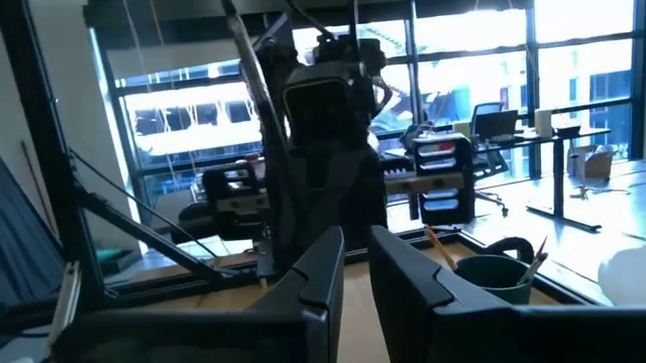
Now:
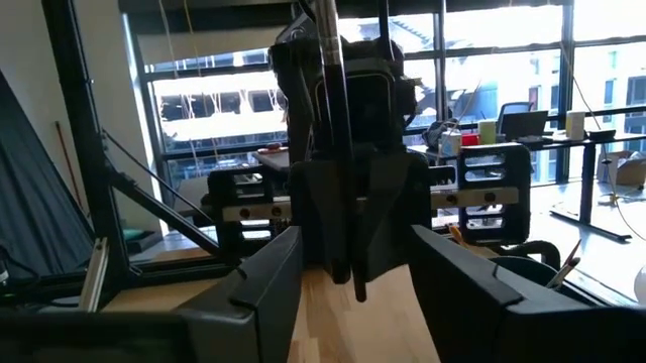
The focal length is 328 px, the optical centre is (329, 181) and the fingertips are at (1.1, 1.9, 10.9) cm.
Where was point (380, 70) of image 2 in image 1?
[337, 76]
